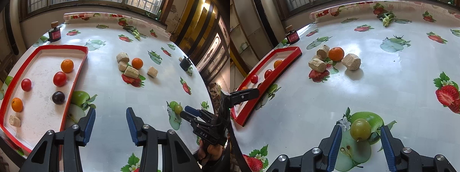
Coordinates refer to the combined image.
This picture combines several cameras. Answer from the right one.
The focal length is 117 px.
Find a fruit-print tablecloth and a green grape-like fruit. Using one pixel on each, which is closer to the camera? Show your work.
Fruit-print tablecloth: pixel (395, 85), depth ≈ 19.2 cm
Green grape-like fruit: pixel (360, 129), depth ≈ 13.3 cm
Depths: 13.3 < 19.2
Answer: green grape-like fruit
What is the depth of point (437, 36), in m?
0.300
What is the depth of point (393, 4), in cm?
45.0
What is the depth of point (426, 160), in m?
0.068
